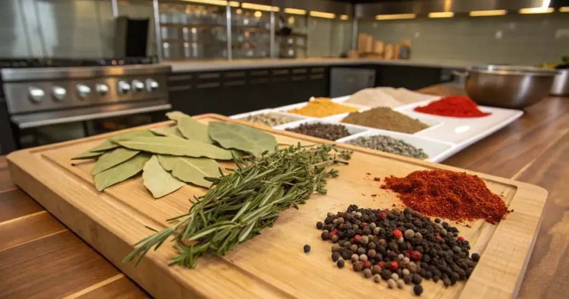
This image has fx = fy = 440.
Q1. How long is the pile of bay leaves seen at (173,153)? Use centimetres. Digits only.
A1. 19.3

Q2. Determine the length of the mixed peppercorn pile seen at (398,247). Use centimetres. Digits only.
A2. 10.6

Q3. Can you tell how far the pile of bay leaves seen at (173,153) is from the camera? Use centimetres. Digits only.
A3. 41.0

